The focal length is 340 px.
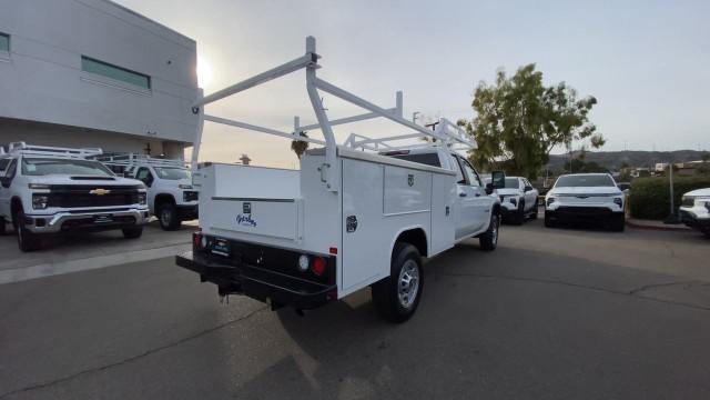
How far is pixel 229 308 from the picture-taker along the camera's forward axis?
4008 mm

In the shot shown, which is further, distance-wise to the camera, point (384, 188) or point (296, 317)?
point (296, 317)

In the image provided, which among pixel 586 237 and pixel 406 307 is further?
pixel 586 237

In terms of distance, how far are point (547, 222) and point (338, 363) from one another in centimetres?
1022

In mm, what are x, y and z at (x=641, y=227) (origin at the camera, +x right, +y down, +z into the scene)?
(9226, 874, 10812)

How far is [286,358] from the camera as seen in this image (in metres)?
2.91

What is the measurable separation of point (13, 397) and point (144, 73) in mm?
26832

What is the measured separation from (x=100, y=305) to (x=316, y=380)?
321cm

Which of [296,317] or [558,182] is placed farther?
[558,182]

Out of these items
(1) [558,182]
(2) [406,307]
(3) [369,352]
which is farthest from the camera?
(1) [558,182]

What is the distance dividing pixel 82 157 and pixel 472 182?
30.8 feet

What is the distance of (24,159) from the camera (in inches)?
287

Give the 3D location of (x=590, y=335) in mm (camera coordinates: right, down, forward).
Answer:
(2311, 1321, 3295)

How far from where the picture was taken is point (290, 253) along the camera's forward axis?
292cm

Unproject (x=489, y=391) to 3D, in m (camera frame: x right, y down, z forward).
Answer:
(0.98, 1.39, 2.44)

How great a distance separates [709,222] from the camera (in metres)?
7.58

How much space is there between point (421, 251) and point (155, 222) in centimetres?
1111

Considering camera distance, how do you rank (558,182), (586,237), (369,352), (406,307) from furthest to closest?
(558,182) > (586,237) > (406,307) > (369,352)

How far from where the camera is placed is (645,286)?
15.6ft

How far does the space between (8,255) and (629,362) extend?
9.86 meters

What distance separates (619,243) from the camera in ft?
26.0

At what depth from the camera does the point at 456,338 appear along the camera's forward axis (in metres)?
3.25

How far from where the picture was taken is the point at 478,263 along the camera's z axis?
610cm
